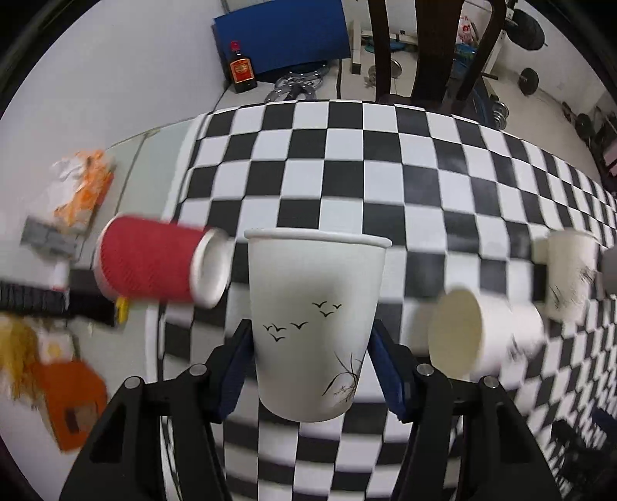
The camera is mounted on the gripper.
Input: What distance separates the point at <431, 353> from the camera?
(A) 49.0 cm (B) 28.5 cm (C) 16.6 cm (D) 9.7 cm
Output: (C) 16.6 cm
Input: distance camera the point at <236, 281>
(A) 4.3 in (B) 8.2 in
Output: (B) 8.2 in
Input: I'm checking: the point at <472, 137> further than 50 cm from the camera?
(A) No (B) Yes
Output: (A) No
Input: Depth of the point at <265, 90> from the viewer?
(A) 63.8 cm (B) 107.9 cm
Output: (A) 63.8 cm
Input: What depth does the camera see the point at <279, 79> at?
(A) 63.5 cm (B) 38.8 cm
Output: (A) 63.5 cm
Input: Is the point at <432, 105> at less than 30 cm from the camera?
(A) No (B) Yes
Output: (A) No
